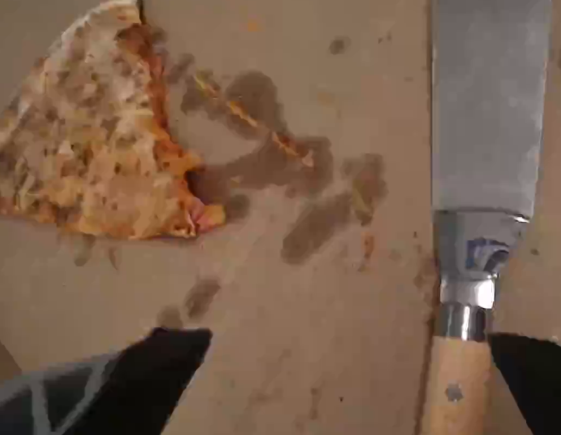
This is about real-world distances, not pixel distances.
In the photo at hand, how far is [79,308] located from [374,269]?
6.72 inches

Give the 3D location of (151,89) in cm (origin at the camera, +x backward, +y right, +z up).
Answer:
(-31.6, -7.7, 7.5)

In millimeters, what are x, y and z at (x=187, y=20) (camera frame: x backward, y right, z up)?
(-337, -61, 126)

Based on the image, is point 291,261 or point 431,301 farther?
point 291,261

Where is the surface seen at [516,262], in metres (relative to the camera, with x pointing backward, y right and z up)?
(-0.199, 0.093, -0.018)

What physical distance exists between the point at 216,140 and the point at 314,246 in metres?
0.089

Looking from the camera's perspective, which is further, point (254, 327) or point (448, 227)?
point (254, 327)

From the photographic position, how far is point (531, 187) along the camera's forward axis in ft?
0.654

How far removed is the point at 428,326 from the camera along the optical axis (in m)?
0.208

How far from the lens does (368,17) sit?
271mm

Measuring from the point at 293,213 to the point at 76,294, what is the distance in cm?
13.9

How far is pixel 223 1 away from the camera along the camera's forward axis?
1.076ft

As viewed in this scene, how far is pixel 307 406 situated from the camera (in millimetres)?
221

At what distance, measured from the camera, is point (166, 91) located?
32.3 cm

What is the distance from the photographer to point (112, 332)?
0.282m

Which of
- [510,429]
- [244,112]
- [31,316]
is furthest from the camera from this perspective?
[31,316]

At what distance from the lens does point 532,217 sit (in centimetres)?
19.9

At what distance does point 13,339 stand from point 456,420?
26.0 cm

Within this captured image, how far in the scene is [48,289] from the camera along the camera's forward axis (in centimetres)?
31.6

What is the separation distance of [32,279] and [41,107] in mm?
111

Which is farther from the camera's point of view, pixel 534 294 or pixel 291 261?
pixel 291 261

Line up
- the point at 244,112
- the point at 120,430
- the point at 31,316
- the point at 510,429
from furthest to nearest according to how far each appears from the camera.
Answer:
the point at 31,316 > the point at 244,112 > the point at 510,429 > the point at 120,430

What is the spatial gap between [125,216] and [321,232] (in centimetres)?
11.1
